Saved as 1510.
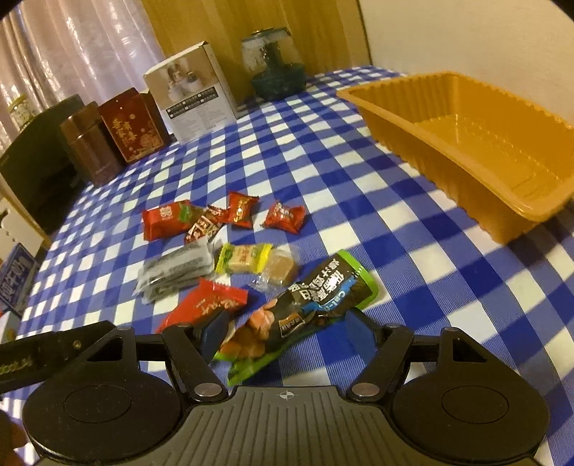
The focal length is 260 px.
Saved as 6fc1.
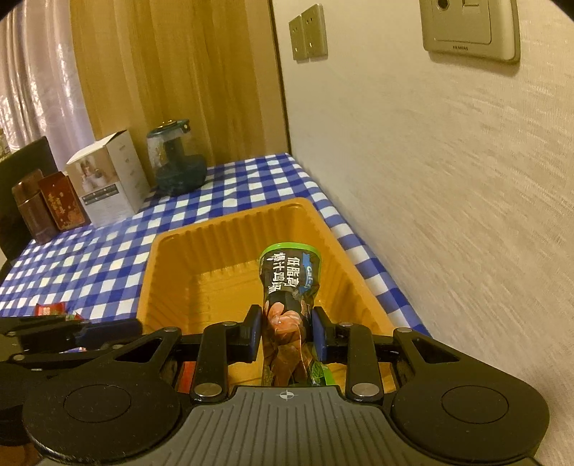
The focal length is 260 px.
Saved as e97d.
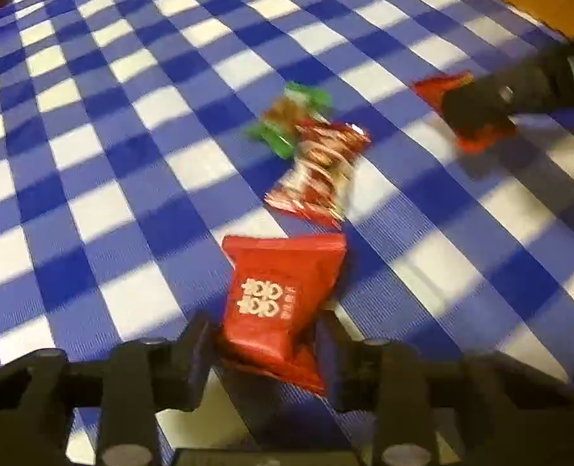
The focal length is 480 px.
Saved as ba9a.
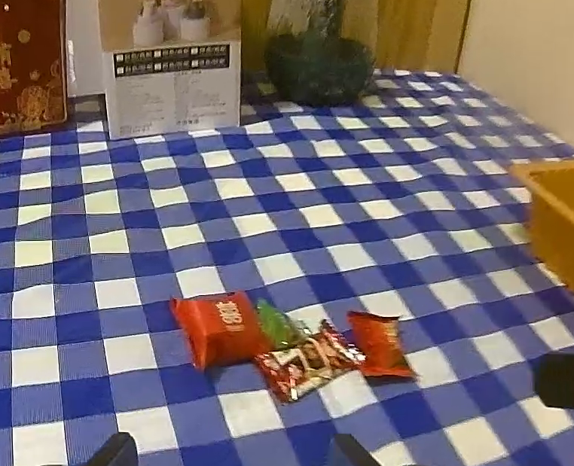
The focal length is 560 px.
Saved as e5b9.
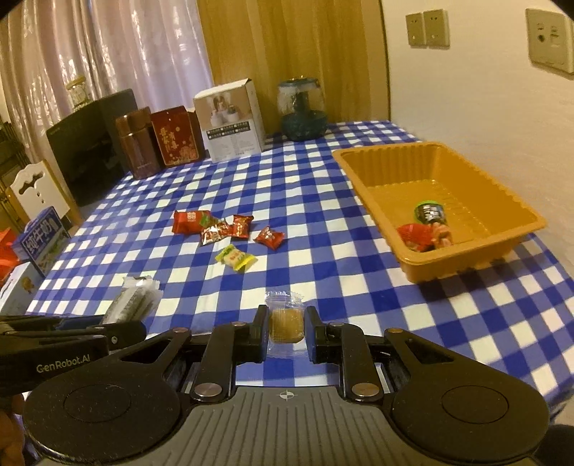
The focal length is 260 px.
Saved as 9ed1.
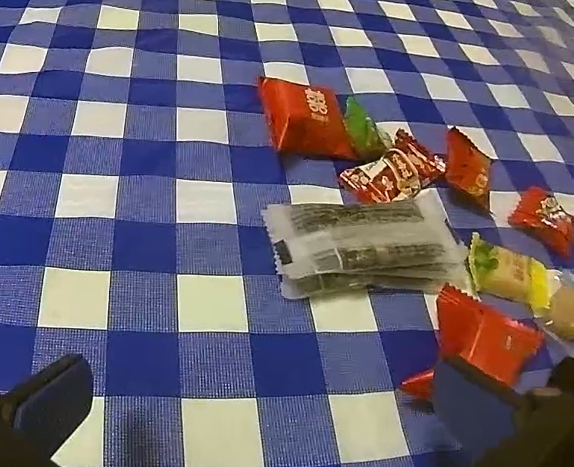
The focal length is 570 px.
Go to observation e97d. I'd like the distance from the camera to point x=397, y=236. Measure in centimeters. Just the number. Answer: 20.3
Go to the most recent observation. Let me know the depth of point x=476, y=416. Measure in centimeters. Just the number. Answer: 11.4
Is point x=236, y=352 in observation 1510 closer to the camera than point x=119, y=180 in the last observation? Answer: Yes.
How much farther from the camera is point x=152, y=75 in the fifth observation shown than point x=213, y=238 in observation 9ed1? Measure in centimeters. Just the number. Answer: 97.2
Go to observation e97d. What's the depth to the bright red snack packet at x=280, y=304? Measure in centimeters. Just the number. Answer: 15.0
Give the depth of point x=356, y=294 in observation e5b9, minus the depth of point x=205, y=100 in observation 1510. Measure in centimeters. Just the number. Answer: -18.7
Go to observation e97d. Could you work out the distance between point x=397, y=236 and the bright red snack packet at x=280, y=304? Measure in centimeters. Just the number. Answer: 7.6
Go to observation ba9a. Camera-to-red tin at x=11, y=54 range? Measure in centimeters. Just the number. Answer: 47.8
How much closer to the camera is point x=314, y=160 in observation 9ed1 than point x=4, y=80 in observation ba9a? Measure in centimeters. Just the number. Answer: 18.9
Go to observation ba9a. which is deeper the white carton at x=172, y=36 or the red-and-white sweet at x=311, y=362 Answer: white carton
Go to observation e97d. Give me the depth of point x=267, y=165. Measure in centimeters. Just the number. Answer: 23.1
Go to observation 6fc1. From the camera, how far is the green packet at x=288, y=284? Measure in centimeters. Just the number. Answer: 15.4
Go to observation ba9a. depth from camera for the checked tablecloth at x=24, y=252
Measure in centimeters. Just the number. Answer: 37.2
